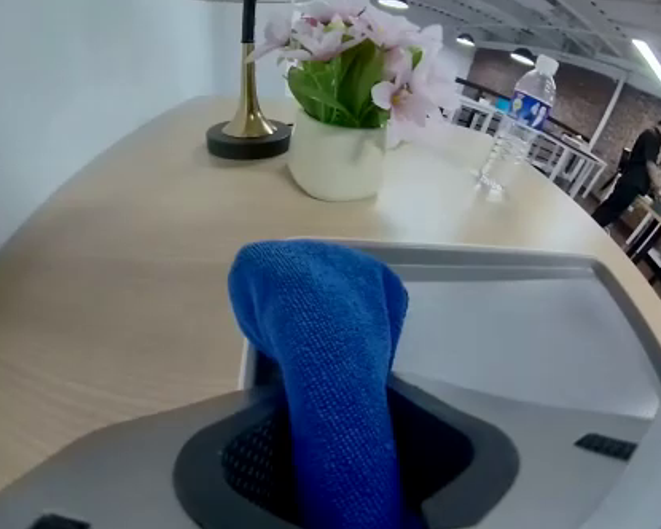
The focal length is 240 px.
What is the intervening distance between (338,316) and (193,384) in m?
0.099

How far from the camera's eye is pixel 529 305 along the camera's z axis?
16.5cm

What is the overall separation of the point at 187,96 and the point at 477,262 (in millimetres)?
823

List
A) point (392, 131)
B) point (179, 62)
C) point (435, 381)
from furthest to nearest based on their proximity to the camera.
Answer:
point (179, 62), point (392, 131), point (435, 381)

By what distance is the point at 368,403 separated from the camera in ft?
0.234

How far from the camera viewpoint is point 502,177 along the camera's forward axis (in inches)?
13.35

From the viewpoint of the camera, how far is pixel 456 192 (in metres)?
0.320

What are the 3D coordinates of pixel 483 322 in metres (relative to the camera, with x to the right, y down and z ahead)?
(0.107, 0.042, 0.150)

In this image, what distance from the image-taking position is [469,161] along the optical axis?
435 millimetres

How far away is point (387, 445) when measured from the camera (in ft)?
0.222

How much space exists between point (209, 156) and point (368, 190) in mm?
232

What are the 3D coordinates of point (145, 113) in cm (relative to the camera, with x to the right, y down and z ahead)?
(-41.2, -32.9, 40.4)

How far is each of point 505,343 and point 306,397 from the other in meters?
0.147

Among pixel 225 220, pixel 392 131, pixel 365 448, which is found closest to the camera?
pixel 365 448

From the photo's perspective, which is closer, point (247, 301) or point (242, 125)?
point (247, 301)

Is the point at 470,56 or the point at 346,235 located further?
the point at 470,56

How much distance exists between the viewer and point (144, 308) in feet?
0.468

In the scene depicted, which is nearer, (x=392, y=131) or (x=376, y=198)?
(x=392, y=131)

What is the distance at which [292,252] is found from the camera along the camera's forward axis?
0.313ft

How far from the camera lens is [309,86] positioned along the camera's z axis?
7.72 inches

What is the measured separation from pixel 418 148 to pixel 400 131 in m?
0.298

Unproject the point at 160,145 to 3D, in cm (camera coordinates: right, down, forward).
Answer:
(-28.5, -19.5, 32.9)

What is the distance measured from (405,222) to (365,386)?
204mm
